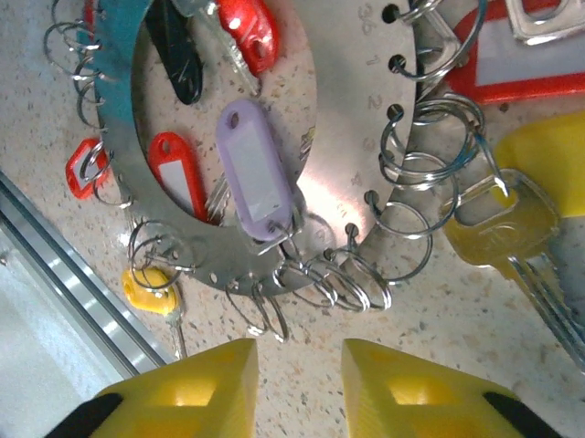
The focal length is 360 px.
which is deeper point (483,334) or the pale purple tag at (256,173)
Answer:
The pale purple tag at (256,173).
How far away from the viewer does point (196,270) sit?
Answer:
About 16 centimetres.
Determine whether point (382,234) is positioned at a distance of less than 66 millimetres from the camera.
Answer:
Nope.
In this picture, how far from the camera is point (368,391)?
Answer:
About 6 centimetres.
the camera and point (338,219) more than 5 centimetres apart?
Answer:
Yep.
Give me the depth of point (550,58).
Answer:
About 7 centimetres.
